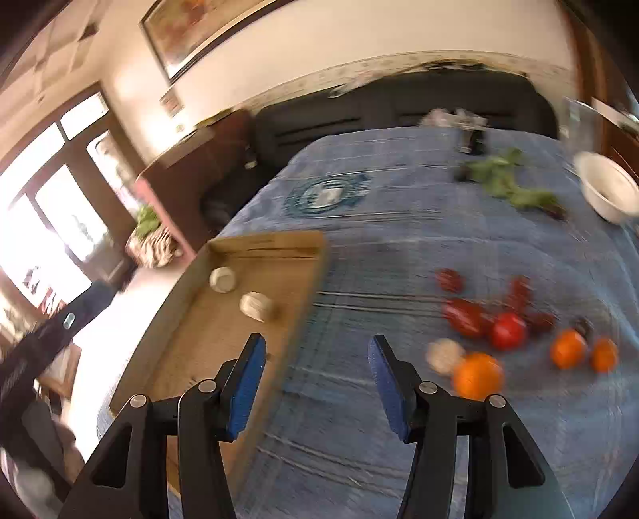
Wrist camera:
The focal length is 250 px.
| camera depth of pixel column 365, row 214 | 332 millimeters |
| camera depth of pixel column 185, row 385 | 227 millimeters |
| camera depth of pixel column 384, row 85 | 934 millimeters |
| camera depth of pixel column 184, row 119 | 1821 millimeters |
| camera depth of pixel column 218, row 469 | 44 millimeters |
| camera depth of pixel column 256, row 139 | 1473 millimeters |
